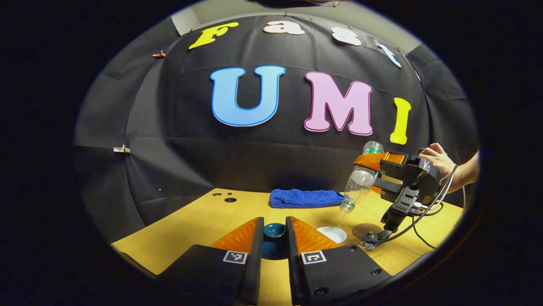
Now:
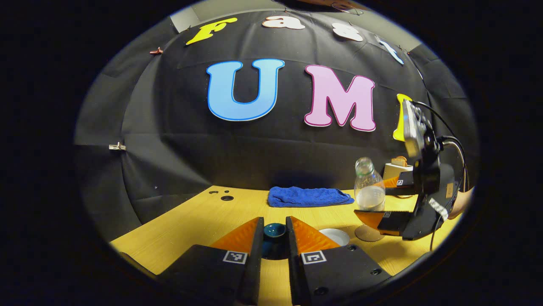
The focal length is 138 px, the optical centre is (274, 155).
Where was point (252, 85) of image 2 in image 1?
[254, 92]
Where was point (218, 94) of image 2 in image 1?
[221, 100]
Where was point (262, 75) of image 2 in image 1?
[264, 81]
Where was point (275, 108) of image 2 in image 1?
[276, 114]
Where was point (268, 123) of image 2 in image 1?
[269, 128]
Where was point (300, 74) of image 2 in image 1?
[300, 80]
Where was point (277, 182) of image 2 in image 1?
[278, 185]
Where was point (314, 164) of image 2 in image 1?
[313, 167]
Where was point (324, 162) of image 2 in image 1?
[323, 166]
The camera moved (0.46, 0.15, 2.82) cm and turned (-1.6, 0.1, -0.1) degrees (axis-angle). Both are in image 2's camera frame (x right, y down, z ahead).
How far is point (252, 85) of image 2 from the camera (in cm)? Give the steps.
Same point in image 1: (254, 92)
Lens distortion: too large to triangulate
Depth ≈ 46.9 cm
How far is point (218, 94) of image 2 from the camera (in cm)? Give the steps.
Same point in image 1: (221, 100)
Lens distortion: too large to triangulate
Depth ≈ 46.9 cm
